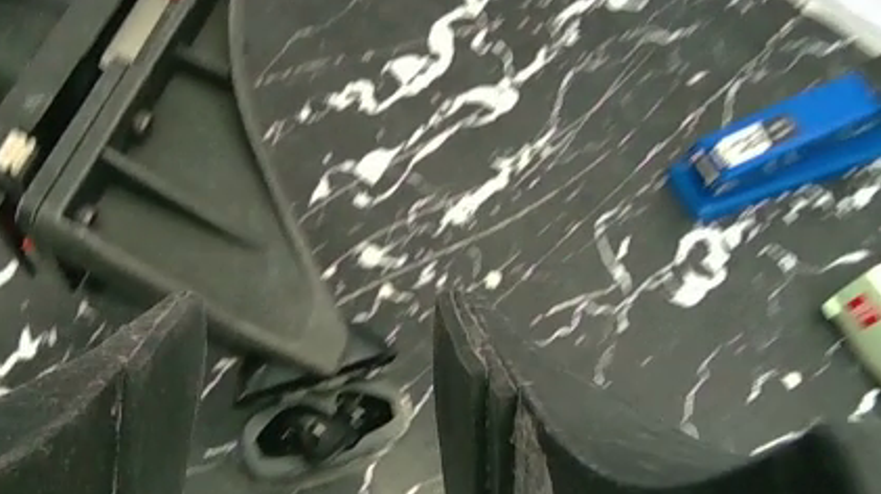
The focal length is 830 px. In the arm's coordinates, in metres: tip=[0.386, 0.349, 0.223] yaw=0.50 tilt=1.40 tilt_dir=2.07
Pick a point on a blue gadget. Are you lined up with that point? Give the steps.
Blue gadget: pixel (879, 109)
Going straight down, the gripper lands at: (329, 433)
Error right in the picture ~ 0.246 m
Error up in the picture ~ 0.161 m
Picture right, in the arm's axes = (cos(yaw), sin(yaw)) = (cos(0.50), sin(0.50)) = (0.878, 0.479)
Picture up, in the arm's axes = (-sin(yaw), cos(yaw)) = (-0.479, 0.878)
Move = error right * picture right + error up * picture up = 0.246 * (0.878, 0.479) + 0.161 * (-0.479, 0.878) = (0.139, 0.259) m
Goal = tip + move = (0.386, 0.349) + (0.139, 0.259) = (0.525, 0.608) m
Distance to move = sqrt(0.139**2 + 0.259**2) = 0.294 m
Lined up (within 0.02 m)? 0.294 >= 0.02, so no
